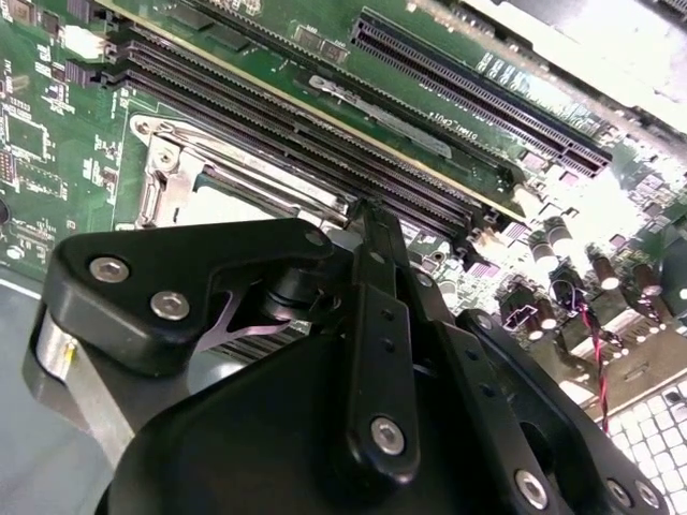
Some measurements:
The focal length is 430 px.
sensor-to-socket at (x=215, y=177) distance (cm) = 16.4
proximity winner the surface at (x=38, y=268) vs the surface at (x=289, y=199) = surface at (x=289, y=199)
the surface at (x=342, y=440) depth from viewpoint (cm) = 6.2
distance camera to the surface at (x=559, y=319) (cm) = 18.8
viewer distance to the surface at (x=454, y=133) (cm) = 14.4
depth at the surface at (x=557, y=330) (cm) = 19.2
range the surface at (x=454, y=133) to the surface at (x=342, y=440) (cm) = 11.3
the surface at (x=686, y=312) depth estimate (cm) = 15.0
